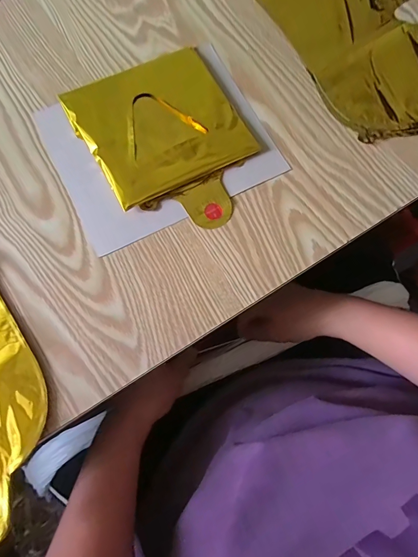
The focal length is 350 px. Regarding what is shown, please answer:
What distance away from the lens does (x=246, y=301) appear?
0.964ft

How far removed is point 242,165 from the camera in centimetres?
32.6

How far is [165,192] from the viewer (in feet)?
1.05

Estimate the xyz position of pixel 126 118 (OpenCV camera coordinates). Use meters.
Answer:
(-0.077, -0.150, 0.329)

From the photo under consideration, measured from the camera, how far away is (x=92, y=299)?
29.5cm

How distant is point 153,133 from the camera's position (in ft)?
1.06

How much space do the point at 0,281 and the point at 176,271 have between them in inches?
5.85

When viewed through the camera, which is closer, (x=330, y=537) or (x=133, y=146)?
(x=330, y=537)

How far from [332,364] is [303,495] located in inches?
7.18

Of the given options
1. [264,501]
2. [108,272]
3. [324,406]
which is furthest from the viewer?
[324,406]

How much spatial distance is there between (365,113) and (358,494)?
0.33 metres

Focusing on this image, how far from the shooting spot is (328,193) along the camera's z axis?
1.058 ft

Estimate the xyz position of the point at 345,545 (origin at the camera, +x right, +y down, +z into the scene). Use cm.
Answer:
(7.4, 14.5, 19.2)

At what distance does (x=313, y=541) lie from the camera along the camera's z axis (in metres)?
0.21

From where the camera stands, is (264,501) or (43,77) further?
(43,77)

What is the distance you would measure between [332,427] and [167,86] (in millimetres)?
351

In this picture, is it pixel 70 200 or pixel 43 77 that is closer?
pixel 70 200

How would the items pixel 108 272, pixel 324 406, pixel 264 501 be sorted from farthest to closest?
pixel 324 406 > pixel 108 272 > pixel 264 501

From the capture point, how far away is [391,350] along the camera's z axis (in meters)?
0.35

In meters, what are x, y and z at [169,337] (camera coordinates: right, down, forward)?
(-0.032, 0.048, 0.286)

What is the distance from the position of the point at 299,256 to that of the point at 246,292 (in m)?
0.06

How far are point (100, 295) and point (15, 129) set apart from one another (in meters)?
0.19

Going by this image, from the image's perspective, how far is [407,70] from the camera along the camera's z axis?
1.159 feet
